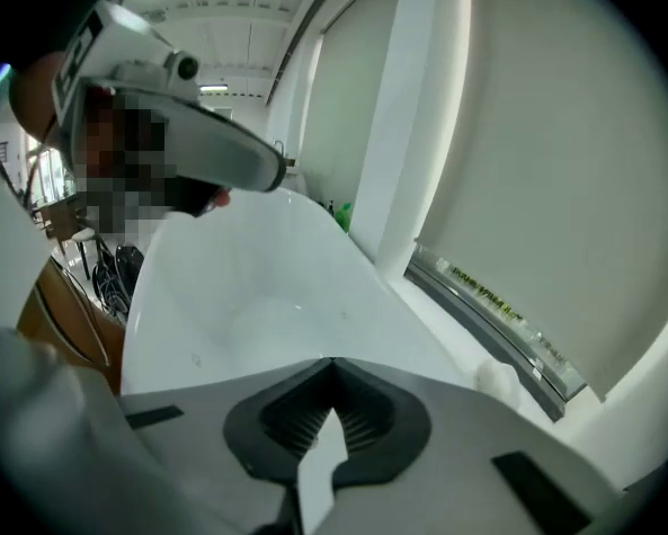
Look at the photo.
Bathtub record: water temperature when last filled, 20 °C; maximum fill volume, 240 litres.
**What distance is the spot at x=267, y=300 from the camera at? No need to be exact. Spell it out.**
seventy-seven centimetres

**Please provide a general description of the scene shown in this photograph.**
A wide-angle view shows a glossy white bathtub in a bright room with white walls and pale window blinds. A person wearing a white device on the head, with the face pixelated, leans in at the left. Part of a grey and black gripper occupies the foreground.

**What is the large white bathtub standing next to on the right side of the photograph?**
A white wall with blind-covered windows

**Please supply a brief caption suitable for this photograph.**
Gripper's view of a white bathtub

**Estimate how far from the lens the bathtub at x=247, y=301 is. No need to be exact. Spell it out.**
seventy-two centimetres

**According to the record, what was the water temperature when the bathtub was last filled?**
20 °C

